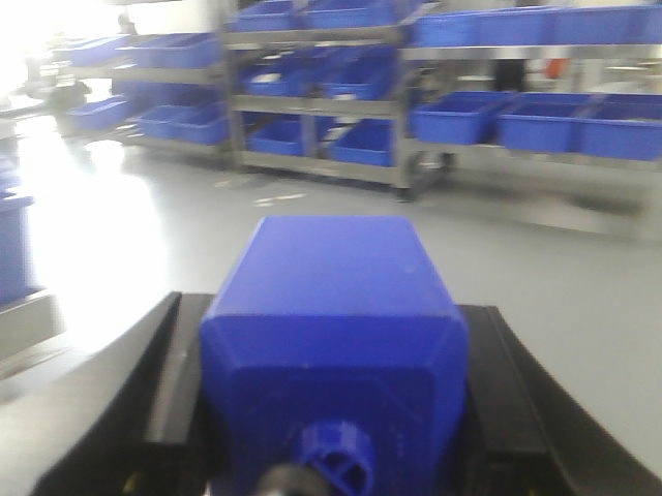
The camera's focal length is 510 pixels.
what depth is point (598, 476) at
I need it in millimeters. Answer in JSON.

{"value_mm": 67}

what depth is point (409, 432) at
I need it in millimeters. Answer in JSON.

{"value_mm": 82}

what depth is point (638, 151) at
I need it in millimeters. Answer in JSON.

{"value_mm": 2052}

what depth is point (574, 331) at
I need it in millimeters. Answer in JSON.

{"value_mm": 1719}

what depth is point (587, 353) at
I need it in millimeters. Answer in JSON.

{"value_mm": 1614}

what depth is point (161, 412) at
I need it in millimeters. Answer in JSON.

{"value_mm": 84}

